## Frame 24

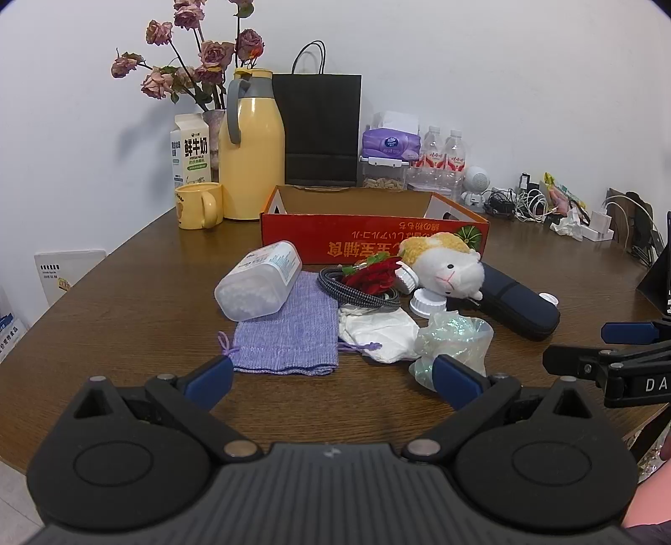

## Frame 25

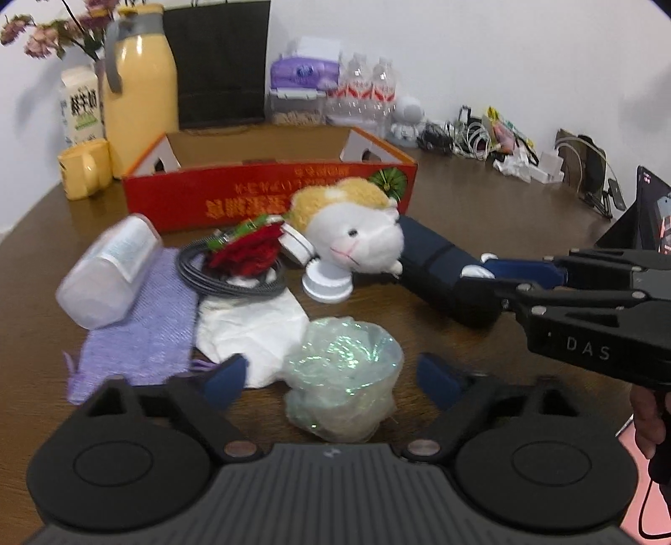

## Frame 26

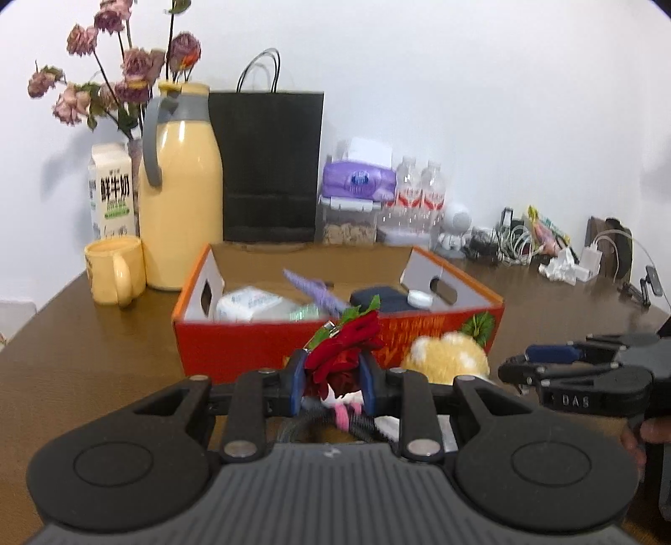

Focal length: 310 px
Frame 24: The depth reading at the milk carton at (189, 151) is 23 inches.
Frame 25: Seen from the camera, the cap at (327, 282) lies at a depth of 9 inches.
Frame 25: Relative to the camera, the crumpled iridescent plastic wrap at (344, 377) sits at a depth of 5 inches.
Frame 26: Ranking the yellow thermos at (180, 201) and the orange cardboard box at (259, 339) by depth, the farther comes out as the yellow thermos.
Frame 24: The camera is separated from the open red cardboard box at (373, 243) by 16 inches.
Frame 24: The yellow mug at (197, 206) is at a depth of 21 inches.
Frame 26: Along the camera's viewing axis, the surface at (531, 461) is 2 inches out.
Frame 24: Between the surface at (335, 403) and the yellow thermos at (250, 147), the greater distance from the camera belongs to the yellow thermos at (250, 147).
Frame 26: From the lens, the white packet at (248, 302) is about 12 inches away.
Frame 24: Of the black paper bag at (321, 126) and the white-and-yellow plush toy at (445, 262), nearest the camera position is the white-and-yellow plush toy.
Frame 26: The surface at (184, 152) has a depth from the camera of 15 inches.
